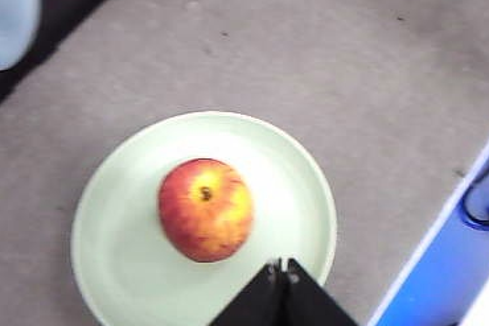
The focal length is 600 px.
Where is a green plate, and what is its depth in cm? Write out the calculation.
Pixel: (153, 296)
Edge pixels: (77, 281), (317, 165)
Apparent span = √((317 − 77)² + (281 − 165)²) = 267 px
True span ≈ 20.2 cm
Depth = focal length × true span ÷ apparent span = 600 × 20.2 ÷ 267 = 45.4 cm
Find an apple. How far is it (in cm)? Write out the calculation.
Pixel: (206, 210)
Edge pixels: (206, 159), (206, 261)
Apparent span = 261 − 159 = 102 px
True span ≈ 7.4 cm
Depth = focal length × true span ÷ apparent span = 600 × 7.4 ÷ 102 = 43.5 cm
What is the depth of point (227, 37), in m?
0.565
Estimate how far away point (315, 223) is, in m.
0.472
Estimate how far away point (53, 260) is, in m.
0.482
